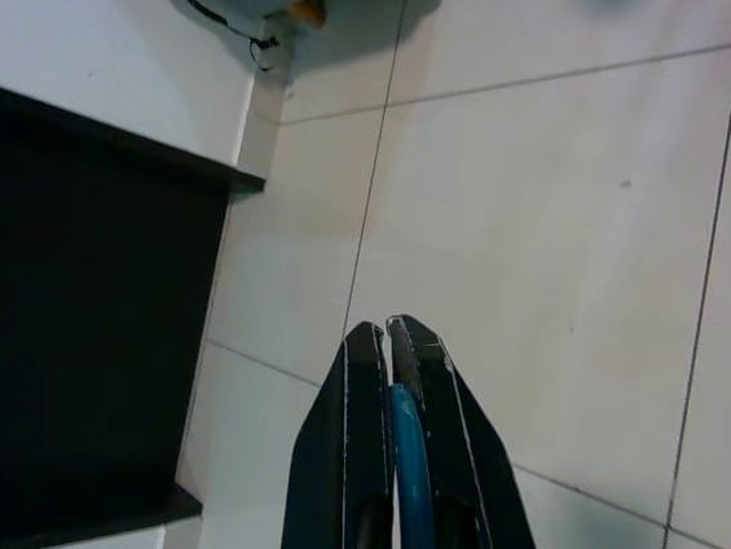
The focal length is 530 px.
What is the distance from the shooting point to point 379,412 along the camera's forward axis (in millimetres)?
79

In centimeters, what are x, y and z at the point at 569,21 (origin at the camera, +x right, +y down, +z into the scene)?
(31.1, -38.6, 79.9)

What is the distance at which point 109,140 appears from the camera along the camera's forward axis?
3.221ft

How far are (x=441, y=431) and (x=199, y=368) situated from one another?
49.87 inches

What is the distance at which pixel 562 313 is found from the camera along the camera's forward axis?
746 millimetres

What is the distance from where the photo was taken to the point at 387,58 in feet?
3.29

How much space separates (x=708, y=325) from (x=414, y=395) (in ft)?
2.25

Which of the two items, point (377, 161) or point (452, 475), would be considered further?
point (377, 161)

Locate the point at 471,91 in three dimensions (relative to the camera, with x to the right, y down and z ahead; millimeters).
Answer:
(175, -303, 868)

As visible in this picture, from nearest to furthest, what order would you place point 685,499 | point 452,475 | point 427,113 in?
1. point 452,475
2. point 685,499
3. point 427,113

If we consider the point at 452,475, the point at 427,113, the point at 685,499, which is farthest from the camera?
the point at 427,113

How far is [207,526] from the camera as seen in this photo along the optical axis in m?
1.15

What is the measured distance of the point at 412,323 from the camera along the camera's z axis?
0.10 metres

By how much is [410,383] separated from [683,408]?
67.9 cm

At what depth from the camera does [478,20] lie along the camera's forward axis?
0.88m

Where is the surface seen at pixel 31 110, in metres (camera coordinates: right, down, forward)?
(-0.575, -0.281, 0.882)

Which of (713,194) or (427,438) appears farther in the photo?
(713,194)

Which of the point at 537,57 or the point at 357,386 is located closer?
the point at 357,386

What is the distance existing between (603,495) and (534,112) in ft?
1.79

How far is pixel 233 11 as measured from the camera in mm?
1065

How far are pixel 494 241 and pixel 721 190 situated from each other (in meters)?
0.29

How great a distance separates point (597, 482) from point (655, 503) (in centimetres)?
6.6

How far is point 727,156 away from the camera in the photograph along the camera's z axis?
0.66 metres
